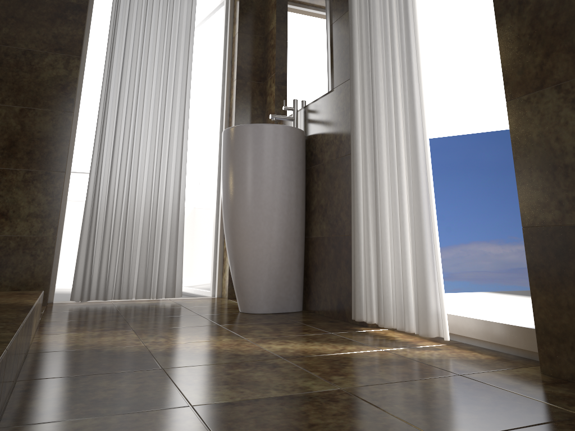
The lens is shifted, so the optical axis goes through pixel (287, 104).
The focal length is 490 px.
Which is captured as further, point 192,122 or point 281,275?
point 192,122

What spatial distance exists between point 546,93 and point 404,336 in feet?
3.28

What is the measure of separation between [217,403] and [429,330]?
0.82 m

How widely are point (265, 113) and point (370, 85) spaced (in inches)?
54.8

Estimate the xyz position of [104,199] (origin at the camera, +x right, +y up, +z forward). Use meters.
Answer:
(-1.05, -0.55, 2.79)

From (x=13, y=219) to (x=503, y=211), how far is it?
48.3ft

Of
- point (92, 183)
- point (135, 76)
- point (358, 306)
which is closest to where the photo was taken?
point (358, 306)

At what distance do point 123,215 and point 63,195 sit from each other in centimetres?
41

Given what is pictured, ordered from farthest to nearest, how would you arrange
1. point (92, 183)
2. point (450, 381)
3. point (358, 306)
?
point (92, 183)
point (358, 306)
point (450, 381)

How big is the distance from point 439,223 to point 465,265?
1.44m

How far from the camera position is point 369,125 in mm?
2001

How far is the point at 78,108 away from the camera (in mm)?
3045

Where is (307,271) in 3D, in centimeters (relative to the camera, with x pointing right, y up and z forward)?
(10, -85, 247)

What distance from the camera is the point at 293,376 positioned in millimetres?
1176

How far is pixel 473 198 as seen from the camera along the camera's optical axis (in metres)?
15.2

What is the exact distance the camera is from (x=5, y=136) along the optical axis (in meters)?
2.72

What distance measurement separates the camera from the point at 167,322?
2.01 metres

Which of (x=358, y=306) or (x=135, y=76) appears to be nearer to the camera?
(x=358, y=306)

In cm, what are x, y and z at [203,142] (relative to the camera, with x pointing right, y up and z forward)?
(-64, -30, 369)

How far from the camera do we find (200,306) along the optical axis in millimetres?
2603

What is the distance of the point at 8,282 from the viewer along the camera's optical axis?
2548 millimetres

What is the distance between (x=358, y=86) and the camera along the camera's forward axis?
2.17 meters
